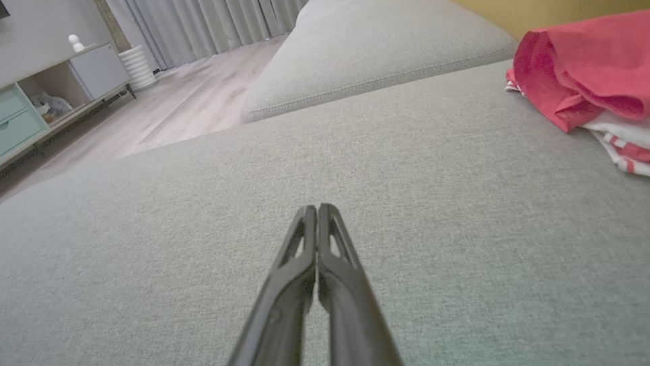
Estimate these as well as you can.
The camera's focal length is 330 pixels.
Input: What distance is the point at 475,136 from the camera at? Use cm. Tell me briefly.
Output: Approximately 26.7 cm.
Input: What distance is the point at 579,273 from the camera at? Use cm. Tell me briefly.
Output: Approximately 16.0 cm.
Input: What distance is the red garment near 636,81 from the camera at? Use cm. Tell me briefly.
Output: Approximately 19.8 cm.
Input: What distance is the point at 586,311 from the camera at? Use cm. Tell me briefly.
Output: Approximately 14.6 cm.
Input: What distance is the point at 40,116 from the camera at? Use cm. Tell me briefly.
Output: Approximately 192.7 cm.
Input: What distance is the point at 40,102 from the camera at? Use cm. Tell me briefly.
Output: Approximately 218.4 cm.
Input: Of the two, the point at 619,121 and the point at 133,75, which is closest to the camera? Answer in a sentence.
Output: The point at 619,121 is closest.
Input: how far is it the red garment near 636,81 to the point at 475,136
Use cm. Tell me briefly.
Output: ~9.9 cm
